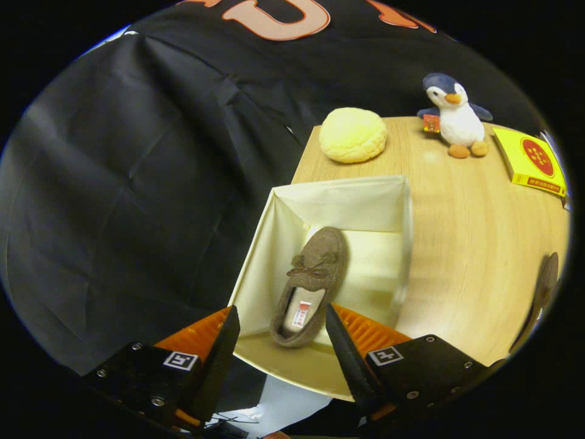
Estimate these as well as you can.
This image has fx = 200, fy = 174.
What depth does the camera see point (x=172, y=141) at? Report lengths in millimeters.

Roughly 486 millimeters.

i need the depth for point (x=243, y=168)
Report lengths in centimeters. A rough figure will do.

I'd say 79 centimeters.

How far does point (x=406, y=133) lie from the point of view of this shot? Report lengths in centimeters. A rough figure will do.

42 centimeters, roughly.

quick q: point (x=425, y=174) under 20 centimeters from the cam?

no

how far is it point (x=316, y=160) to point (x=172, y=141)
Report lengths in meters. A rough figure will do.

It's about 0.44 meters.

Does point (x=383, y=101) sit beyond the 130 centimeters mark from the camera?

no

